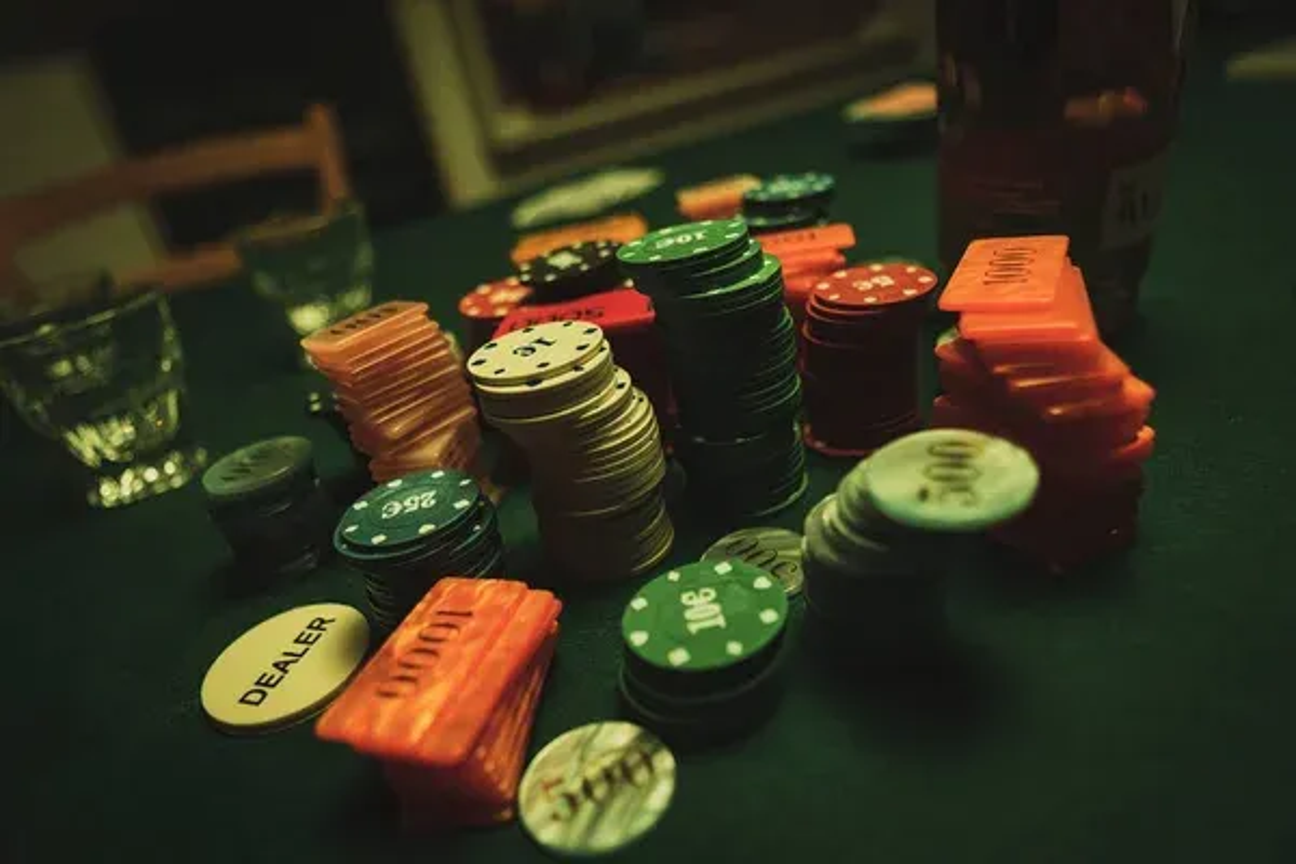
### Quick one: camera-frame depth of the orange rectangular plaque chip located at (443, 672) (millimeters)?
around 278 mm

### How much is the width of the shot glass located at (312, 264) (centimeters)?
around 5.4 cm

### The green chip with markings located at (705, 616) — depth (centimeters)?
around 28.3 cm

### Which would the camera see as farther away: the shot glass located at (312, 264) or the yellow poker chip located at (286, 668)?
the shot glass

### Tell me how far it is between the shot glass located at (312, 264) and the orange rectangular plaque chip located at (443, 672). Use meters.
around 0.278 m

